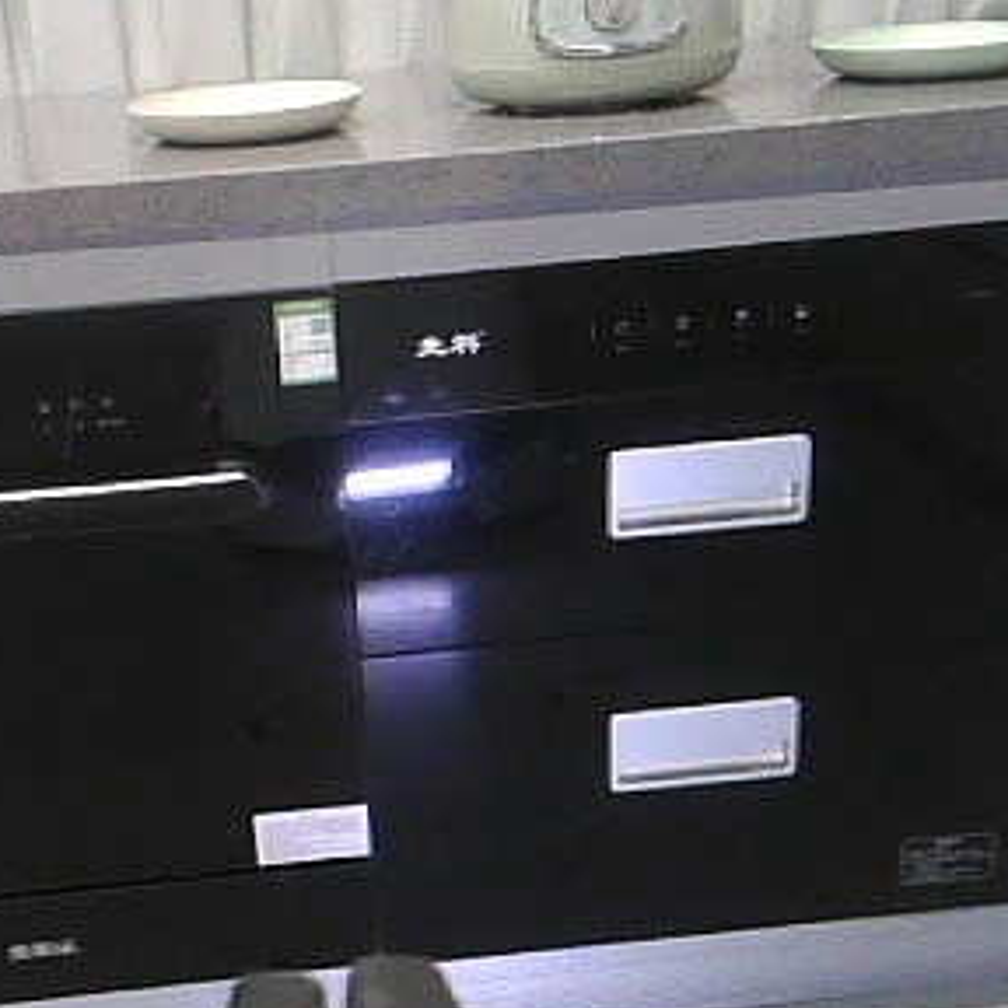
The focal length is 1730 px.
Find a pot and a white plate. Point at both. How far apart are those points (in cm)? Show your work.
Pot: pixel (628, 12), depth: about 132.3 cm
White plate: pixel (302, 117), depth: about 135.3 cm
Offset across the image: about 25.8 cm
Depth offset = 135.3 - 132.3 = 3.0 cm
Total distance = sqrt(offset across the image^2 + depth offset^2) = sqrt(25.8^2 + 3.0^2) = 26.0 cm
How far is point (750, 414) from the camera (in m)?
1.370
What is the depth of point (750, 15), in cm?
184.3
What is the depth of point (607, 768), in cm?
149.1
